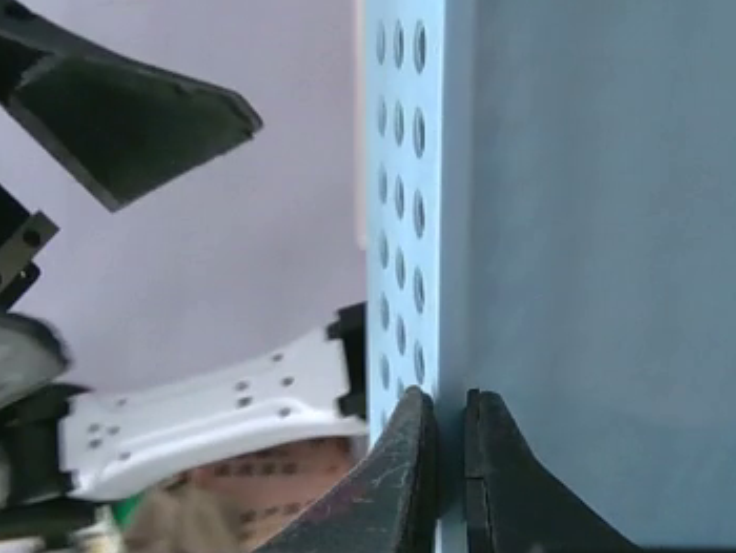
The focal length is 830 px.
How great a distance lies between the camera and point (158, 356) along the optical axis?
811 mm

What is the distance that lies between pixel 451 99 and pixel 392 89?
3.0cm

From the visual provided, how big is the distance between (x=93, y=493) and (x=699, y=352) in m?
0.420

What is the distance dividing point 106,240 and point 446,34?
659 millimetres

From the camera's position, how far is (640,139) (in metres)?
0.206

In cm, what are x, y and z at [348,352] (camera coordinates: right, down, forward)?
(-1.1, 4.5, 49.5)

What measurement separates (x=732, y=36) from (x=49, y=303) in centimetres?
65.8

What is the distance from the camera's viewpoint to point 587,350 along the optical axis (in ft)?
0.718

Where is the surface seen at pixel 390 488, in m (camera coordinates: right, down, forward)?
(0.003, 0.025, 0.096)

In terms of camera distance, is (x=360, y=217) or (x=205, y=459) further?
(x=360, y=217)

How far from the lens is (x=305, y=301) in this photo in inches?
33.12

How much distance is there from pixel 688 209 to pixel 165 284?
624 mm

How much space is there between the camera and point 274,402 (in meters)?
0.499

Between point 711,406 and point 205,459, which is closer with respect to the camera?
point 711,406

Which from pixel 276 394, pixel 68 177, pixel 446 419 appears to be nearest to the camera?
pixel 446 419

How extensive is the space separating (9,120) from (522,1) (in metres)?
0.568

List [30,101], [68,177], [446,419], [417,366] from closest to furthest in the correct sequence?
[446,419] → [417,366] → [30,101] → [68,177]

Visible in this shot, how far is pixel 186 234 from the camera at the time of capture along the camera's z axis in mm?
764

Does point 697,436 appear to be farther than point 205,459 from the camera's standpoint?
No

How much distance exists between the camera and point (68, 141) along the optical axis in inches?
10.72

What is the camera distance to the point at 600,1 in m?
0.194

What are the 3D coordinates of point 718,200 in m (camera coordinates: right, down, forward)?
(0.096, -0.021, 0.217)

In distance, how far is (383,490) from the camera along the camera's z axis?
95 millimetres
